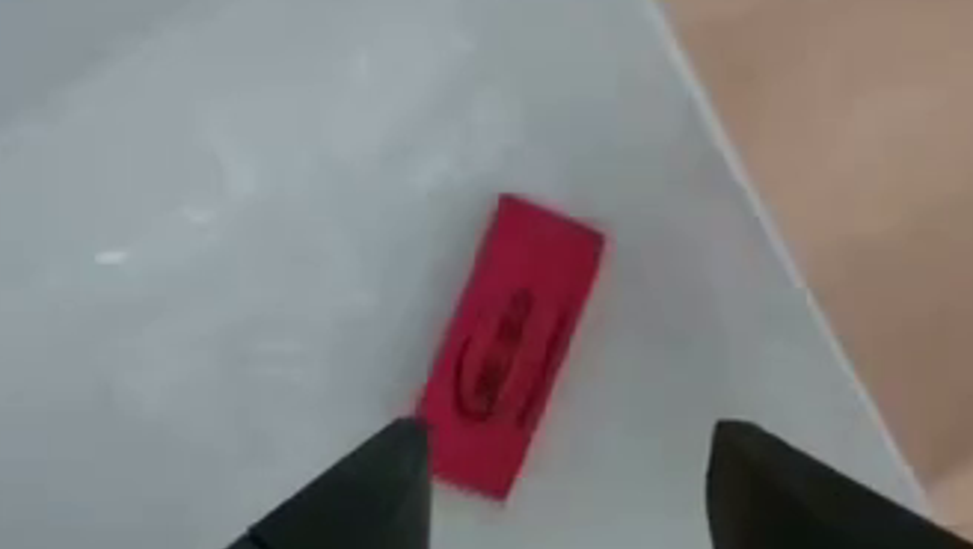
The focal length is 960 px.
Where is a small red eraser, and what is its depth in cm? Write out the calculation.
Location: (538, 265)
Endpoints: (451, 483), (556, 215)
Span in the image = √((556 − 451)² + (483 − 215)²) = 288 px
Real span ≈ 4.9 cm
Depth = focal length × real span / span in the image = 960 × 4.9 / 288 = 16.3 cm
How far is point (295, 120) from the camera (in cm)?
16.5
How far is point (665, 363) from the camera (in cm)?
17.2
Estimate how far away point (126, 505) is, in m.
0.169
